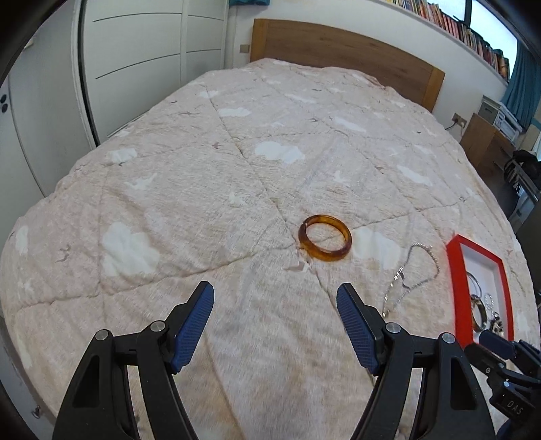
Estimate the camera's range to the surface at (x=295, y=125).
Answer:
51.2 centimetres
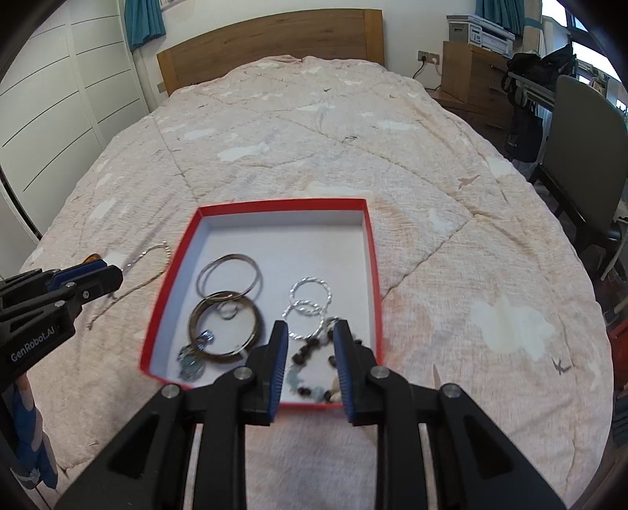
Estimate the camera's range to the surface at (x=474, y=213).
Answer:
27.5 centimetres
